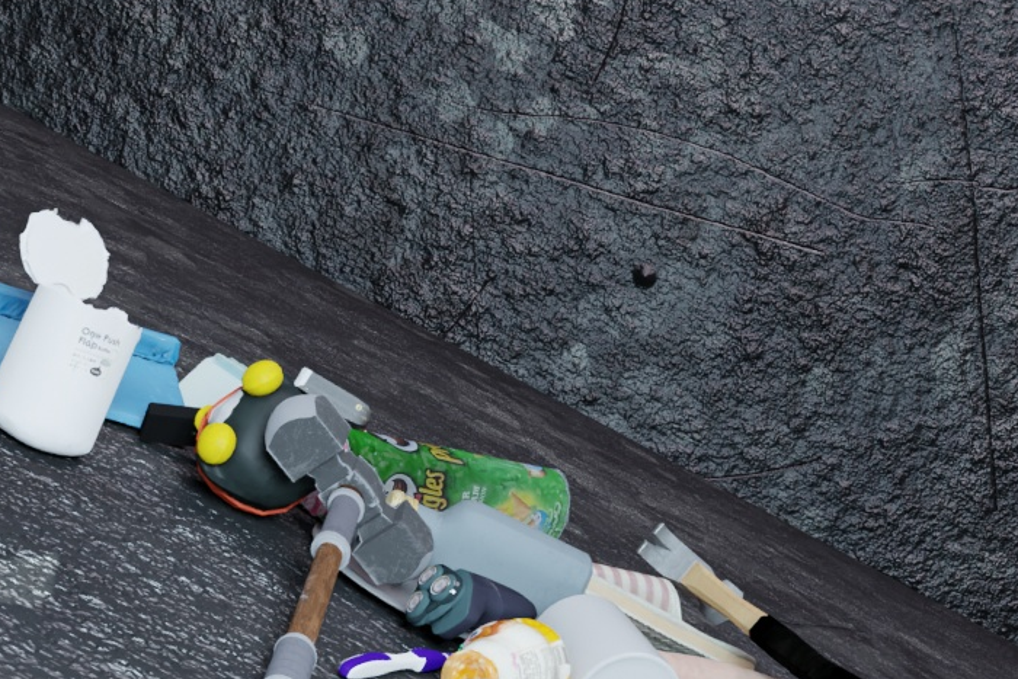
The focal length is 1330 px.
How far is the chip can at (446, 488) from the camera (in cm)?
107.3
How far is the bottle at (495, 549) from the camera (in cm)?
100.7
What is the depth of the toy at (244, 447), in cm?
98.6
